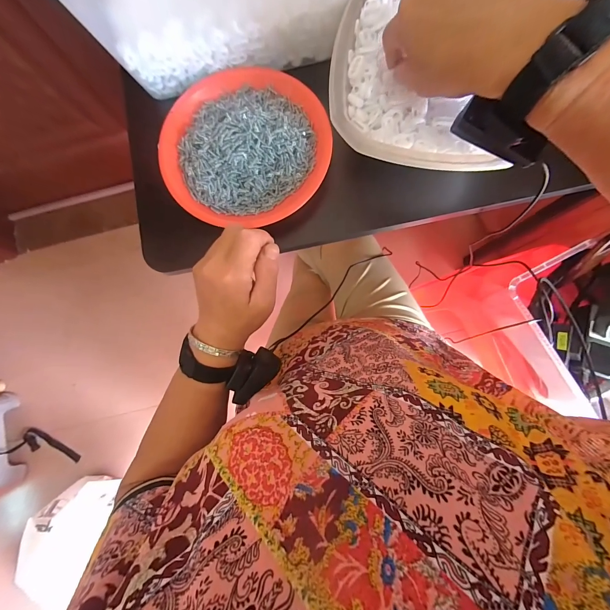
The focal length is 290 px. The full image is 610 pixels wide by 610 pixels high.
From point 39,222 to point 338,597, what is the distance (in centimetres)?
159.2

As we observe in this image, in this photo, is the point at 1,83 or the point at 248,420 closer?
the point at 248,420

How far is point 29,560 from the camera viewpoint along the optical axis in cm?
79.5

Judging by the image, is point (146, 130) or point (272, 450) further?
point (146, 130)

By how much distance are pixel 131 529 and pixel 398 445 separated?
21.9cm

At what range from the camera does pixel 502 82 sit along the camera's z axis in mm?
198

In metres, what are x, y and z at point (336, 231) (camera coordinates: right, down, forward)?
(0.042, -0.101, 0.401)

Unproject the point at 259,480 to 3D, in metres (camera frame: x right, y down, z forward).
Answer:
(-0.032, 0.121, 0.203)

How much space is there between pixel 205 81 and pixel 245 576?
0.471m

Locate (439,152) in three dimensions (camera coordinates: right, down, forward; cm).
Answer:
(13.0, -14.7, 28.4)

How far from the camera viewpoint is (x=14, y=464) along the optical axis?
103.8 cm

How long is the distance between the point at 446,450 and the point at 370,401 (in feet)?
0.207

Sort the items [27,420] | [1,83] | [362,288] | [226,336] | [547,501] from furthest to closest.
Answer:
[27,420] → [1,83] → [362,288] → [226,336] → [547,501]

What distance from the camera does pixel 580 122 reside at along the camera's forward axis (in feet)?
0.612

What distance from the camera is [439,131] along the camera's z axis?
0.289 m

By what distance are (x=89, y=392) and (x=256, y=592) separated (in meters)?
1.489

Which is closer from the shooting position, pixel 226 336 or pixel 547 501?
pixel 547 501

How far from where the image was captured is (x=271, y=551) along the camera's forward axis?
168mm

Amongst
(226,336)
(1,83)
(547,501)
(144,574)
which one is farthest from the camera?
(1,83)

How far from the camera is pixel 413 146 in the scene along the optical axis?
11.28 inches

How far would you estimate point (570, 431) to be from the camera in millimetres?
208

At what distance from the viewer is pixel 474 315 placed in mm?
648

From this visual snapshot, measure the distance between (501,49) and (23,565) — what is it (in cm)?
137.8
